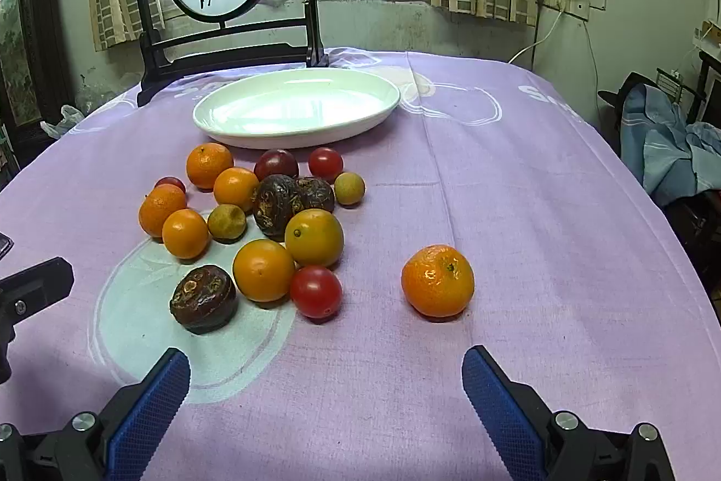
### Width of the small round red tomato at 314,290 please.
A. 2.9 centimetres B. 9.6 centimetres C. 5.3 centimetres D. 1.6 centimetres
A

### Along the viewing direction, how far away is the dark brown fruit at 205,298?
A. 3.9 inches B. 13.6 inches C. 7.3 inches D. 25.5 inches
C

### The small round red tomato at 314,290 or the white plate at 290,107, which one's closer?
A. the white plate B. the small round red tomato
B

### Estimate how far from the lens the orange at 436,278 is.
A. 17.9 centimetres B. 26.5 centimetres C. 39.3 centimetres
A

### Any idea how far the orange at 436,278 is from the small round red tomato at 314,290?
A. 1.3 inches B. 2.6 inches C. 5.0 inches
B

